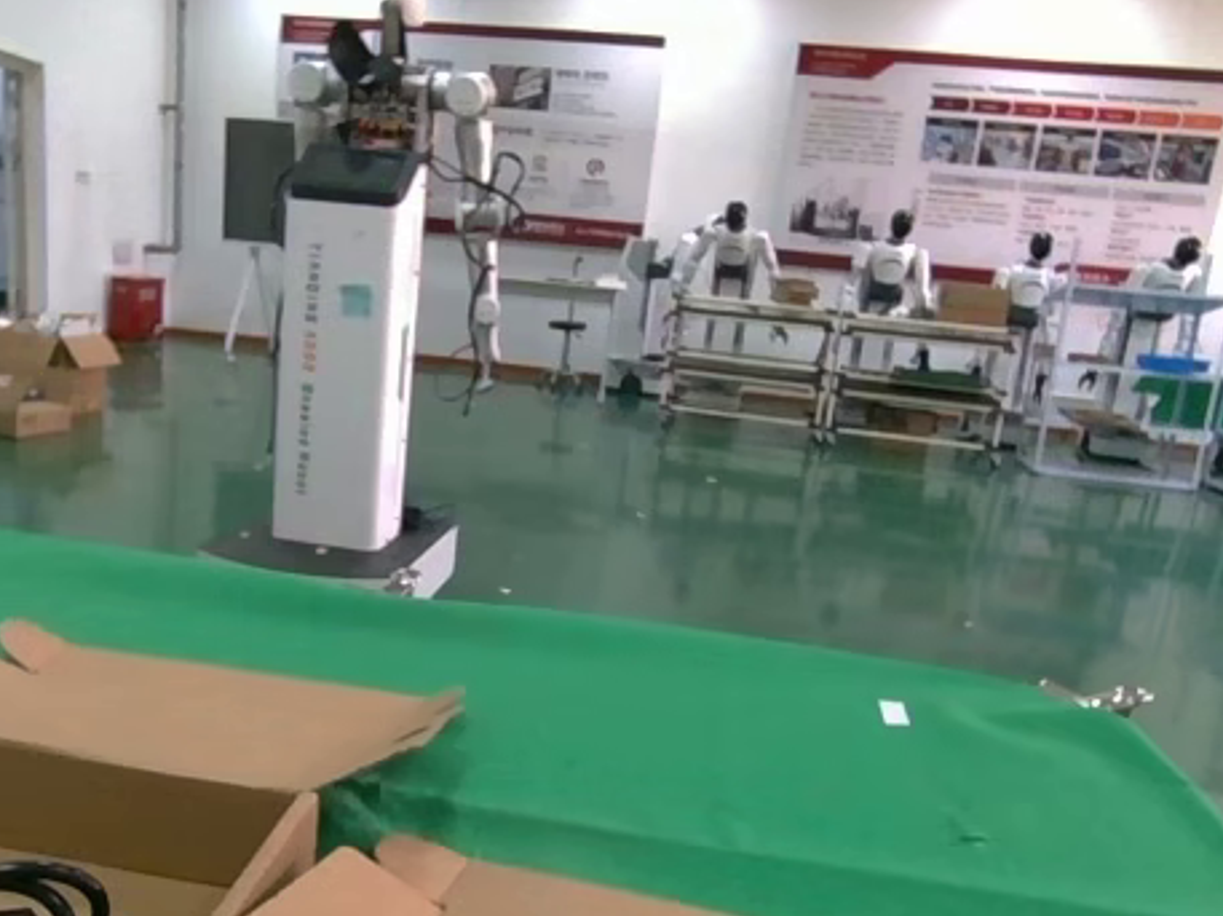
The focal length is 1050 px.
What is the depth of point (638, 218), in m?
6.52
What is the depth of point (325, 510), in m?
2.63
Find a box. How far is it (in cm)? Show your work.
Location: (970, 303)
Opposite edges: (939, 300), (1008, 308)
Span in pixels = sqrt((1008 - 939)**2 + (308 - 300)**2) = 69 px
Actual span ~ 37.8 cm
Depth = focal length * actual span / span in pixels = 1050 * 37.8 / 69 = 575.2 cm
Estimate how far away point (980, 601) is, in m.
3.65
